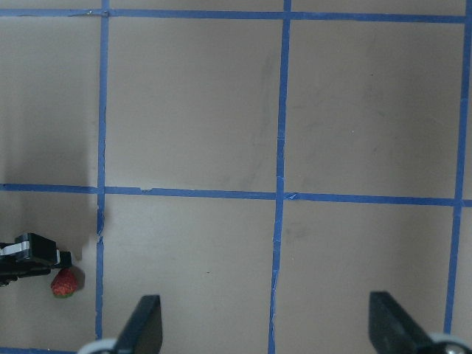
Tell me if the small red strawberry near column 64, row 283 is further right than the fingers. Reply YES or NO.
NO.
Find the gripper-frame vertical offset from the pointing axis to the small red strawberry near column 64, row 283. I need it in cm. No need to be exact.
Down: 11cm.
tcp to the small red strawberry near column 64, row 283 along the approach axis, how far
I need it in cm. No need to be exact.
28cm.
